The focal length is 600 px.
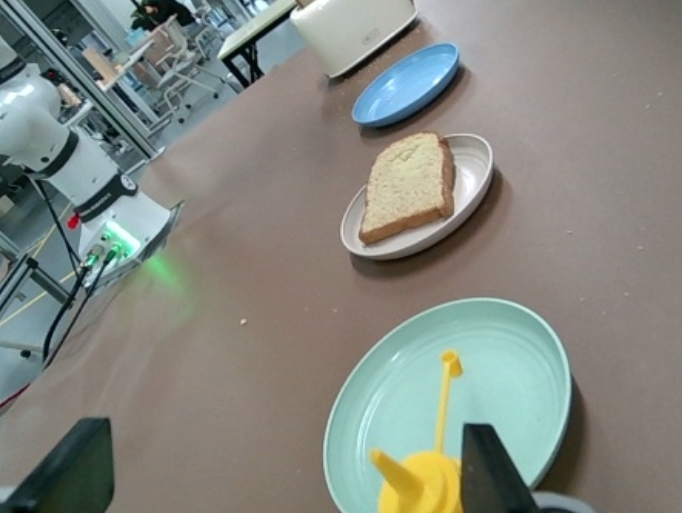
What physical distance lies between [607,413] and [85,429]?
341mm

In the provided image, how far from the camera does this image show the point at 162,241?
3.865ft

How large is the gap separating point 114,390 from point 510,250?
22.70 inches

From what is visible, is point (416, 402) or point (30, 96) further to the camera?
point (30, 96)

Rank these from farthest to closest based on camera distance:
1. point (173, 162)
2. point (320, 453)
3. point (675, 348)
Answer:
point (173, 162)
point (320, 453)
point (675, 348)

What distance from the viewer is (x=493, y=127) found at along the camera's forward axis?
730 mm

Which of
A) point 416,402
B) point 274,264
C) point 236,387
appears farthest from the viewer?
point 274,264

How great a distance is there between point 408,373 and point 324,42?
874mm

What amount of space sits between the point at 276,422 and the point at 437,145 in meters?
0.36

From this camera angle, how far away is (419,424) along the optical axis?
0.46 metres

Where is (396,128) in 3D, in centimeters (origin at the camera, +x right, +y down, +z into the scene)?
(8.5, -19.6, 90.2)

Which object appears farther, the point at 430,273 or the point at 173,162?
the point at 173,162

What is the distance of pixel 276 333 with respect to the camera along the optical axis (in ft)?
2.26

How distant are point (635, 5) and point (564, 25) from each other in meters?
0.10

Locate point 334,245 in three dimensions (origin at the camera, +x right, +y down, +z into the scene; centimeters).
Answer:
(-0.8, -1.4, 75.2)

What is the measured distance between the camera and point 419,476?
0.802 ft

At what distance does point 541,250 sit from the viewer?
1.734 ft

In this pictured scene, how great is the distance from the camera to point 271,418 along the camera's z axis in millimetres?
585

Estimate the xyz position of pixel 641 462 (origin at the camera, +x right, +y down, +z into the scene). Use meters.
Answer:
(0.174, 0.119, 0.353)

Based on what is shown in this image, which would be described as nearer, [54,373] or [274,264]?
[274,264]

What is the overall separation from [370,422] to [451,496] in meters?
0.26

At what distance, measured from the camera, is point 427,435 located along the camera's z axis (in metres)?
0.45

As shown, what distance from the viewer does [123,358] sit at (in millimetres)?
884
